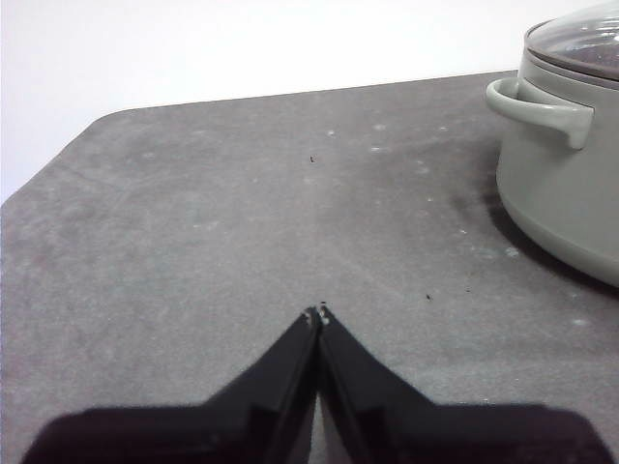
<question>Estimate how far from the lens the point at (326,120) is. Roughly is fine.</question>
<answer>About 62 centimeters.</answer>
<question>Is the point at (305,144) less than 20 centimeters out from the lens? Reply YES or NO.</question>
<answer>NO.</answer>
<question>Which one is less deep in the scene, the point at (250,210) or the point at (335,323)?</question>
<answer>The point at (335,323).</answer>
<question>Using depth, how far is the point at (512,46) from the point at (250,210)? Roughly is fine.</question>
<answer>About 58 centimeters.</answer>
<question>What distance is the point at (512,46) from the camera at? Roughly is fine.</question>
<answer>About 74 centimeters.</answer>
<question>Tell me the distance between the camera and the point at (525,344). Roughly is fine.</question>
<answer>About 26 centimeters.</answer>
